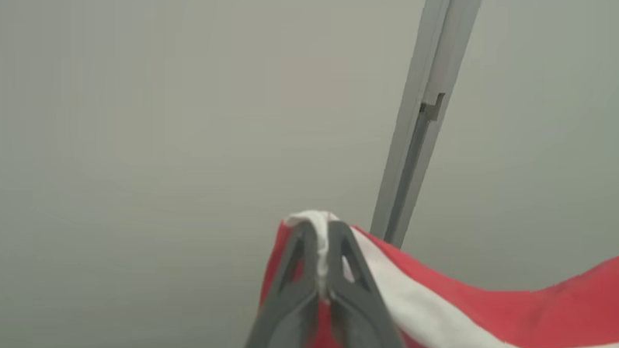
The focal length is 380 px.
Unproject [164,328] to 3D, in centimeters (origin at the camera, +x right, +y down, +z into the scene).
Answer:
(-19.7, 21.2, 51.3)

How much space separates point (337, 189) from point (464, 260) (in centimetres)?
31.1

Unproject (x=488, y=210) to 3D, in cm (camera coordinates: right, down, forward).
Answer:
(29.2, 5.9, 59.6)

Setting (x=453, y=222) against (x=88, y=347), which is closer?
(x=88, y=347)

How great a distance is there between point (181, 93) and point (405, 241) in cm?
38.8

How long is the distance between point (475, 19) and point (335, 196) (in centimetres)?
26.7

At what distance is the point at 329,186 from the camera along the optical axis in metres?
0.483

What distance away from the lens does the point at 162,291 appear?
48.2 cm

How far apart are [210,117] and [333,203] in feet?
0.628

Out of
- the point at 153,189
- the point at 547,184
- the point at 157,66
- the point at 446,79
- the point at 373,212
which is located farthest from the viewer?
the point at 547,184

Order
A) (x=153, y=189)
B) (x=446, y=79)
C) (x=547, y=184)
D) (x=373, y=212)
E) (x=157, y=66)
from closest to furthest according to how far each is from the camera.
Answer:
(x=157, y=66) → (x=153, y=189) → (x=446, y=79) → (x=373, y=212) → (x=547, y=184)

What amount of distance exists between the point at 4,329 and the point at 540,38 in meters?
0.739

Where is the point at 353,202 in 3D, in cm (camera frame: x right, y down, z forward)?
(6.1, 3.9, 51.1)

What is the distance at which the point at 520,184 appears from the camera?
0.583m

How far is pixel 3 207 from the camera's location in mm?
379

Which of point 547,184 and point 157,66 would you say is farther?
point 547,184

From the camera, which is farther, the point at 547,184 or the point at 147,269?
the point at 547,184

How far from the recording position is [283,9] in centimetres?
37.2

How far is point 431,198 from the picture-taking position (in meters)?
0.556

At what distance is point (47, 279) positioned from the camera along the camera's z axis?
1.403 ft

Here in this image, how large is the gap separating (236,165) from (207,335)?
0.908 feet

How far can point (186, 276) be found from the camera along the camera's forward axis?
0.482 metres

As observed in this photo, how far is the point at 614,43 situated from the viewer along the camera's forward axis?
0.497 meters
